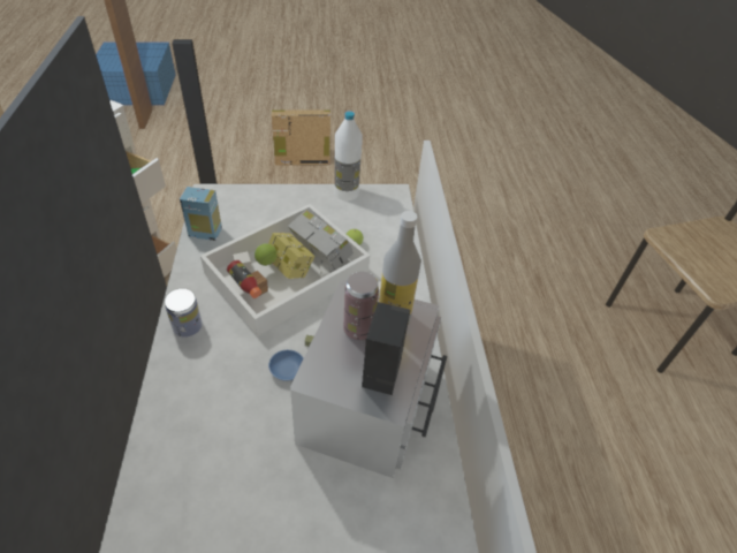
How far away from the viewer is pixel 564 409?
2270mm

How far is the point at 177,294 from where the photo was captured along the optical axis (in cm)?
141.3

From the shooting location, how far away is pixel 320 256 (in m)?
1.634

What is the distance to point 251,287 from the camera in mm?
1480

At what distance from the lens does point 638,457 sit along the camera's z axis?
7.046 ft

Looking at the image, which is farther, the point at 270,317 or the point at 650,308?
the point at 650,308

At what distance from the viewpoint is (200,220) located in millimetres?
1667

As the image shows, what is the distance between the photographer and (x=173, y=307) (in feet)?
4.534

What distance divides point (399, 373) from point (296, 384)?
21.4cm

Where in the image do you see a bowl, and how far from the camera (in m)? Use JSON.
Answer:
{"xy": [285, 364], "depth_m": 1.413}

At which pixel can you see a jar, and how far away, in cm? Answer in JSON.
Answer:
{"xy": [359, 304], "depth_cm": 110.3}

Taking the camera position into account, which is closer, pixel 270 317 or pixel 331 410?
pixel 331 410

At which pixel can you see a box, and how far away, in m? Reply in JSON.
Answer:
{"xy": [290, 256], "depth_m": 1.566}

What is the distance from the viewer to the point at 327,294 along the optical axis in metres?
1.585

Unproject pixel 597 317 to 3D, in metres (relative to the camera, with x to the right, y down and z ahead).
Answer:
(1.059, 0.190, 2.625)

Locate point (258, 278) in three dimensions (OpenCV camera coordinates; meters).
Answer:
(-0.318, 0.005, 1.551)

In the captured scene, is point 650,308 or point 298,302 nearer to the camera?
point 298,302

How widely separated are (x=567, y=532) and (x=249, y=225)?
4.962 feet

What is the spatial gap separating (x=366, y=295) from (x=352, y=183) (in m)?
0.846

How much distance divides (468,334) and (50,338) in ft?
3.349
